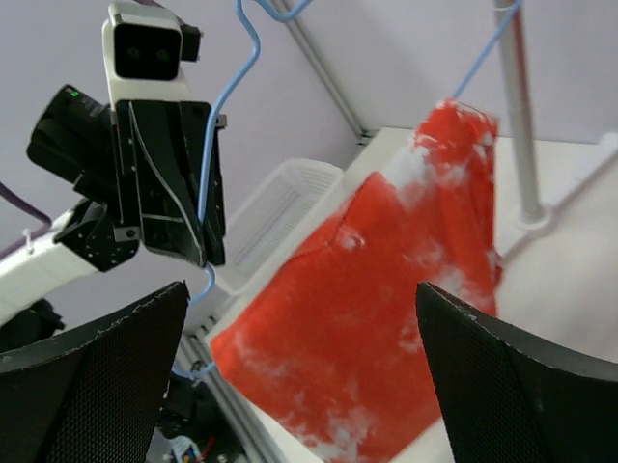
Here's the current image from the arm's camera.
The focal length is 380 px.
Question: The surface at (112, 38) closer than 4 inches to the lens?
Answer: no

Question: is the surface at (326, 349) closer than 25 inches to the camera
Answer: yes

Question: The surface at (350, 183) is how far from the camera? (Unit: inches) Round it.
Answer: That's 37 inches.

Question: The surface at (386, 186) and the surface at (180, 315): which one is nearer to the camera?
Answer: The surface at (180, 315), it seems.

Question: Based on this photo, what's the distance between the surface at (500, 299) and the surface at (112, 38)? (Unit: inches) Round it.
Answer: They're about 22 inches apart.

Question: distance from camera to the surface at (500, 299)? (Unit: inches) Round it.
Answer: Roughly 22 inches.

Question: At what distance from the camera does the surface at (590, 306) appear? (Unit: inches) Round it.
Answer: Depth: 19 inches.

